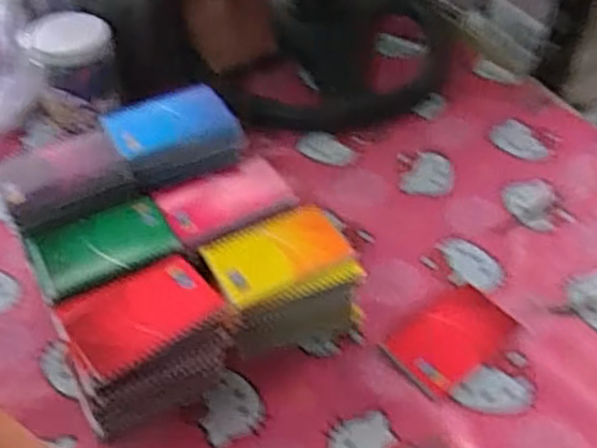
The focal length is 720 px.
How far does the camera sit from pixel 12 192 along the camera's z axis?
28.59 inches

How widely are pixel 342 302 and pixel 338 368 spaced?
72 mm

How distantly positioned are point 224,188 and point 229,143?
0.05 meters

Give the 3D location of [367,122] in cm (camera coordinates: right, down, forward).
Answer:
(9.4, -13.9, 98.6)

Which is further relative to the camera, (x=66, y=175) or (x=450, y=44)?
(x=450, y=44)

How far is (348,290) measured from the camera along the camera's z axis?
0.71m

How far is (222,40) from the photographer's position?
99.9cm

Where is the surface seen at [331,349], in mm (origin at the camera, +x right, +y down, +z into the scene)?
(34, 131, 745)

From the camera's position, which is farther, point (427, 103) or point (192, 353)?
point (427, 103)

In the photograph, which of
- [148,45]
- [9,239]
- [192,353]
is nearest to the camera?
[192,353]

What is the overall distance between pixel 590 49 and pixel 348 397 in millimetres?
805

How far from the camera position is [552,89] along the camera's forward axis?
106.0 cm

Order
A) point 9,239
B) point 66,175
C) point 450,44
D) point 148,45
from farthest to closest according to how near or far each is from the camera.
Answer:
point 450,44 > point 148,45 > point 9,239 > point 66,175

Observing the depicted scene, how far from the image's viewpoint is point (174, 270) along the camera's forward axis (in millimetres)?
686

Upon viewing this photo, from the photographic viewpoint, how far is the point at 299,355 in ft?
2.45

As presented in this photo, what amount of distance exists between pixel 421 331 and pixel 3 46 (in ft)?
2.18

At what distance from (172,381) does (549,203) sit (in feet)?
1.64

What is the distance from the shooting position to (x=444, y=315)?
759mm

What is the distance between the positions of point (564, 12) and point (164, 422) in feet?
2.48

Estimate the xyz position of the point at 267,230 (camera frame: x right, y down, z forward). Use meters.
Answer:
(-0.032, 0.007, 0.737)

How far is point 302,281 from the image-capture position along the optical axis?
0.70 metres

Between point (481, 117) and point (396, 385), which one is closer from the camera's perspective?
point (396, 385)

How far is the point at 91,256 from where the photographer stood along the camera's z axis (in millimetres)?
699
